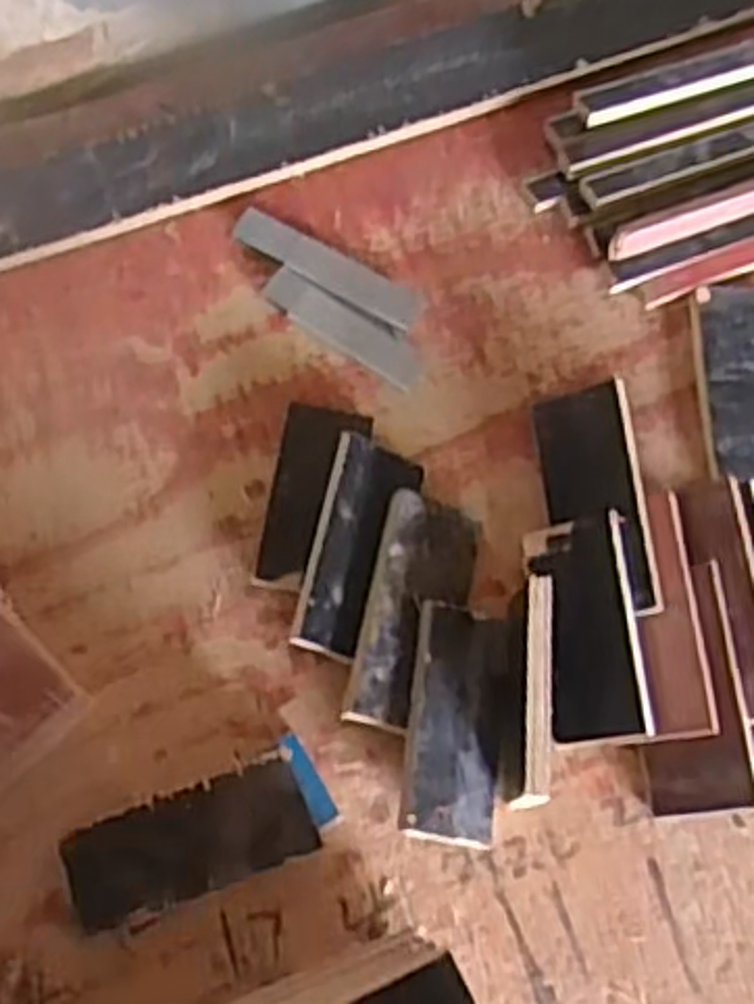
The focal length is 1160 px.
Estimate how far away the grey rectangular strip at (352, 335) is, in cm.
81.0
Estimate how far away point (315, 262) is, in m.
0.825
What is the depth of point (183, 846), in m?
0.680
